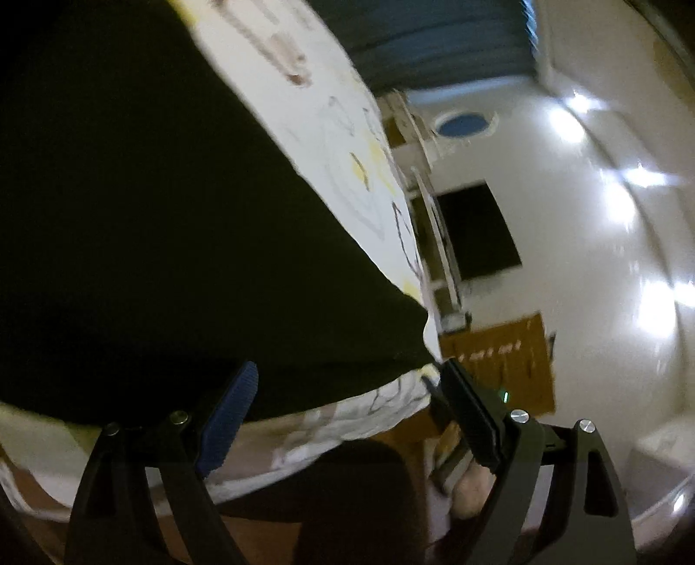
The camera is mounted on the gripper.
For this image, determine the depth of point (420, 187). No need to be exact.
Answer:
2.1 meters
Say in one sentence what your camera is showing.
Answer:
A large piece of black fabric, which looks like a folded garment, lies on a white patterned cloth in a room, with gripper fingers in the foreground.
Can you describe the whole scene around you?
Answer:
You are looking at a tilted view of an indoor room, with dark fabric spread on a white cloth that has a colourful printed pattern. Your black gripper fingers reach in from the bottom of the view. Beyond them are a pale wall with a dark rectangular panel, some wooden furniture, a dark curtain and bright ceiling lights.
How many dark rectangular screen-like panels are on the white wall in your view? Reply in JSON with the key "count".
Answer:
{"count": 1}
